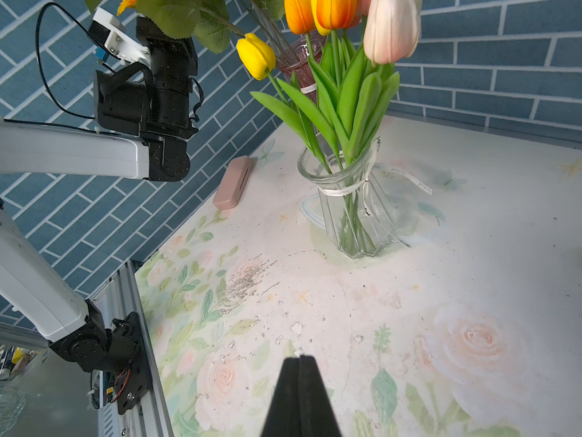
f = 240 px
Depth to the flat pink case @ (233, 181), please. In millimetres, please. A rough figure will do.
Answer: Approx. 665 millimeters.
What's the depth of the point at (579, 291) in this frame (millimetres)? A rough figure will do.
Answer: Approx. 271 millimeters.
Compute the depth of the point at (323, 273) in camera coordinates. In millimetres, please. A rough figure will do.
Answer: Approx. 427 millimeters.
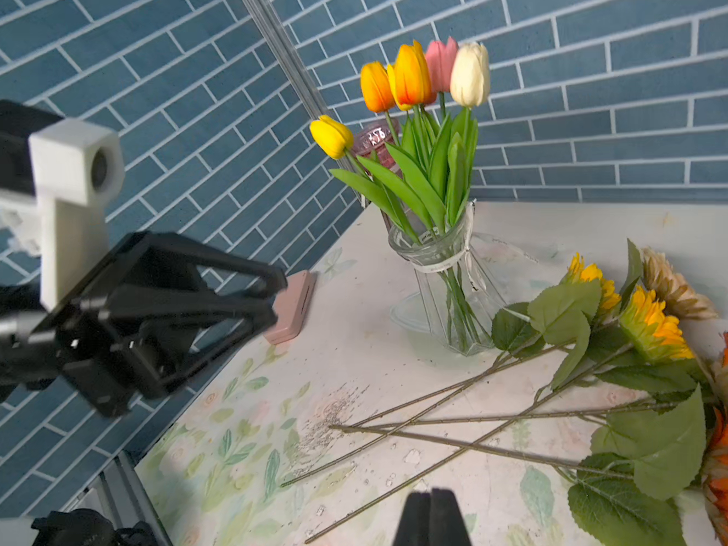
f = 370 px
Depth to the point at (412, 412), please. In millimetres, please. A rough figure will do.
Answer: Approx. 468 millimeters.
What's the depth of the point at (673, 309) in this frame (millimetres)? A rough figure will do.
Answer: Approx. 338 millimeters.
Compute the depth of the point at (334, 81) in camera coordinates. In millimetres, please. A rough figure will do.
Answer: Approx. 811 millimeters.
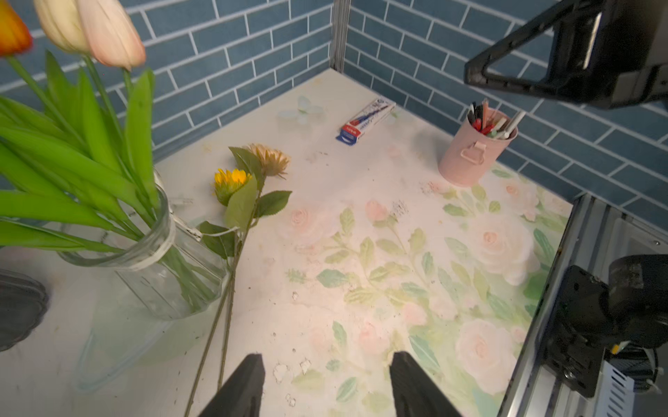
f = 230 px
Depth to the point at (395, 204), please. In millimetres, please. A rough figure will do.
Answer: Approx. 470 millimeters.
What's the depth of the point at (178, 352) in this frame (millimetres)? A rough figure will do.
Answer: Approx. 321 millimeters.
Compute the depth of the point at (453, 107) in camera coordinates. In millimetres, please. A rough figure will do.
Answer: Approx. 614 millimeters.
